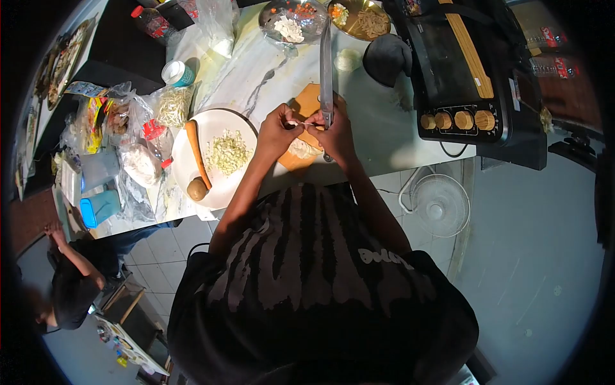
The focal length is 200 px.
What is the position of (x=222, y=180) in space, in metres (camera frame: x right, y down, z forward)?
(-0.232, -0.047, 0.483)

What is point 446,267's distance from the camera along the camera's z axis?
198.1 centimetres

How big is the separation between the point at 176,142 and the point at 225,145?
0.151 m

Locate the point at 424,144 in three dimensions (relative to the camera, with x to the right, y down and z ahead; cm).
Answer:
(36.1, -17.1, 52.8)

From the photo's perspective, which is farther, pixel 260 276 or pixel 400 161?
pixel 400 161

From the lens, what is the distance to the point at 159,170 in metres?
0.428

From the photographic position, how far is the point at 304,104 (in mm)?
444

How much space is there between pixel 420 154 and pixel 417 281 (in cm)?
45.6

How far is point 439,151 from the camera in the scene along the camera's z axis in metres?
0.538

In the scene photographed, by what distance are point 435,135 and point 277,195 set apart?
454mm

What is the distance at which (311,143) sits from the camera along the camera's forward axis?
1.569 feet

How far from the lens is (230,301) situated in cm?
18.2

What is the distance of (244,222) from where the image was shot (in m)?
0.364

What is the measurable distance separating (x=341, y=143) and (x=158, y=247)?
1.952 meters

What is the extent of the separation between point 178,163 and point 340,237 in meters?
0.457

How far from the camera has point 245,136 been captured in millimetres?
458

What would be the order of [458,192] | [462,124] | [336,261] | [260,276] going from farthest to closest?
[458,192], [462,124], [336,261], [260,276]

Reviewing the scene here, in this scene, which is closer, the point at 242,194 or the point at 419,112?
the point at 242,194

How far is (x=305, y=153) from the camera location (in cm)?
47.9

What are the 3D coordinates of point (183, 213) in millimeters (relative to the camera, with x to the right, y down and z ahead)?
(-382, 45, 504)

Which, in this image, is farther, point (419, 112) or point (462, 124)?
point (419, 112)

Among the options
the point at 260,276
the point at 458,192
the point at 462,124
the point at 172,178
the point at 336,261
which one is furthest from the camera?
the point at 458,192

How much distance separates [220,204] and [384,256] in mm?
435
